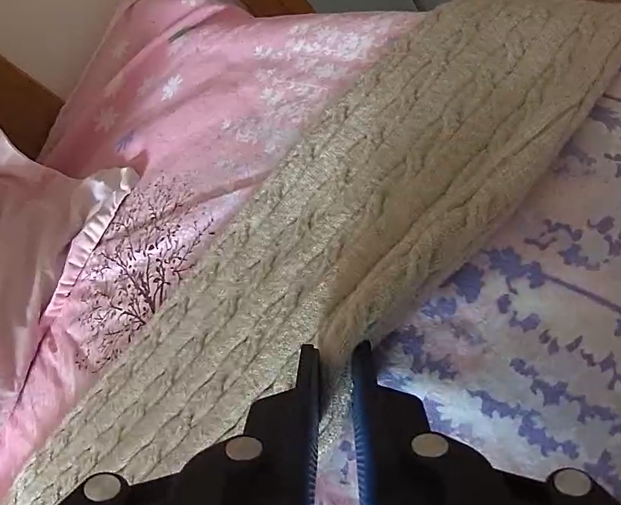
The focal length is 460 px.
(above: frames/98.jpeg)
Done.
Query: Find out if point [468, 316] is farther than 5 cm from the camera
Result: yes
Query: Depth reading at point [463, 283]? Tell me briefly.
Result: Estimated at 12.4 cm.
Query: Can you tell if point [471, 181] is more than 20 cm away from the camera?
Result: no
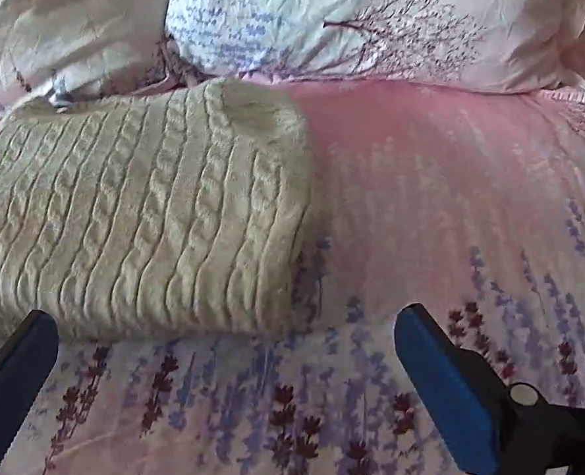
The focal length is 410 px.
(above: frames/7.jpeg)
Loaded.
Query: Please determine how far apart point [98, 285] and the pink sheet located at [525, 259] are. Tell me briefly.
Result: About 23.0 cm, straight-line.
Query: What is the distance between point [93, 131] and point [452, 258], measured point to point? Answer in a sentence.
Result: It comes to 23.8 cm.
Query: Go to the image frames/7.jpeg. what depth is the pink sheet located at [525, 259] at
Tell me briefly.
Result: About 21.5 cm from the camera.
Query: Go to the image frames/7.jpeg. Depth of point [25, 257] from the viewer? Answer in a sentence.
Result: Point [25, 257] sits about 17.0 cm away.
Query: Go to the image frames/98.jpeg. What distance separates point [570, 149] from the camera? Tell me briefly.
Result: Depth: 11.9 cm.
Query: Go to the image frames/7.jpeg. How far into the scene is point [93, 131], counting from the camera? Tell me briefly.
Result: Somewhere near 23.9 cm.
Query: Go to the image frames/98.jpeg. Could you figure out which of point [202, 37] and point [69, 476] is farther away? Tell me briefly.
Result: Point [202, 37], I'd say.
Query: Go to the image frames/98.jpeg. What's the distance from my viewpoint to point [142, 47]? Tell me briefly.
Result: About 33.7 cm.
